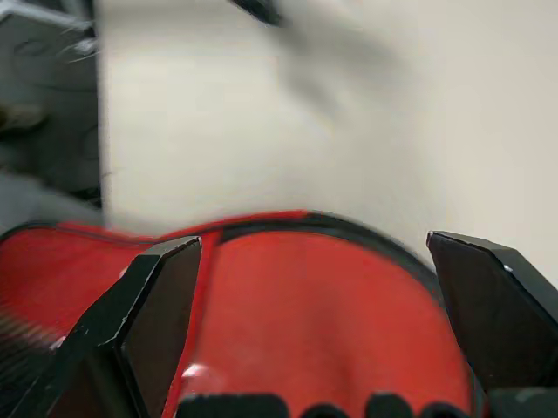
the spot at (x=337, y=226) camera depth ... 8.9 inches
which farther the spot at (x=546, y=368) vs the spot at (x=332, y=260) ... the spot at (x=332, y=260)
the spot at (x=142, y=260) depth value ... 3.0 inches
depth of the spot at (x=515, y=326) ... 2.6 inches
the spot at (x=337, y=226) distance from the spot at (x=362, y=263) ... 1.1 inches
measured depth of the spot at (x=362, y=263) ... 8.4 inches
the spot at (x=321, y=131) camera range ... 10.4 inches
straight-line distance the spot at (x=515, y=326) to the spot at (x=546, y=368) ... 0.3 inches
